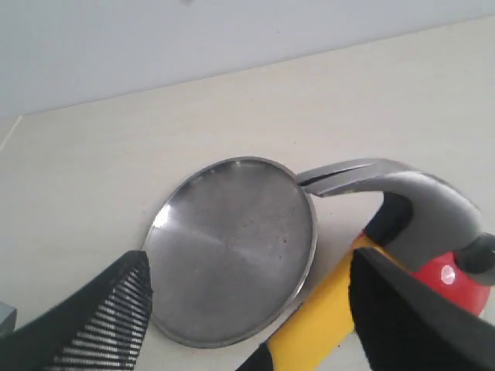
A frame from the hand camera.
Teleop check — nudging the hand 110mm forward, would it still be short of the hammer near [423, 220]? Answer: no
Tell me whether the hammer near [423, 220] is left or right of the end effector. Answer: To bring the tool in line with the hammer near [423, 220], nudge it right.
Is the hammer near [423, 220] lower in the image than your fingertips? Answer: No.
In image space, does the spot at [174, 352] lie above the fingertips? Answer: No.
